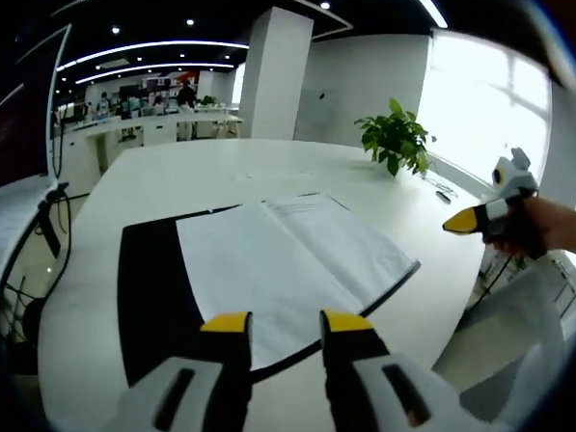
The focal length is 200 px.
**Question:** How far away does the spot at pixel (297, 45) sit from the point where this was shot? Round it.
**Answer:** The spot at pixel (297, 45) sits about 88 in away.

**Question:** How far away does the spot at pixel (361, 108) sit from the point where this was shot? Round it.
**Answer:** The spot at pixel (361, 108) sits about 102 in away.

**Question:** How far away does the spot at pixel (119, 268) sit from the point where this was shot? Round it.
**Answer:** The spot at pixel (119, 268) sits about 9 in away.

